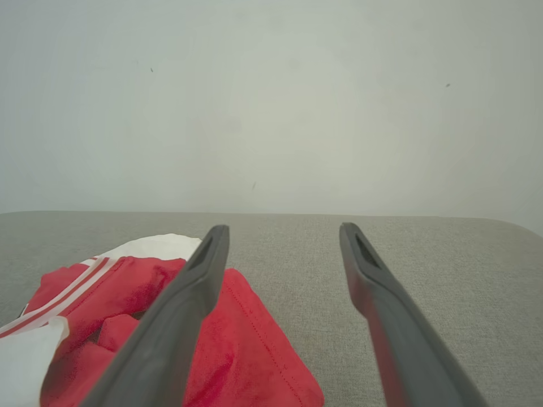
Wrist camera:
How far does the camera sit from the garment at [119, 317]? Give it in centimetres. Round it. 20 cm, roughly.
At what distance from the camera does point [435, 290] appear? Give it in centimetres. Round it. About 26 cm.
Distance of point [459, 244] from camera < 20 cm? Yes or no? no
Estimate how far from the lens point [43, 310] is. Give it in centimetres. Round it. Roughly 23 cm from the viewpoint.
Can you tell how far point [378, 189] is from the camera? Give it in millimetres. Looks like 574 mm.
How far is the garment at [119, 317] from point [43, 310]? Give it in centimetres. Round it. Straight line: 8 cm.
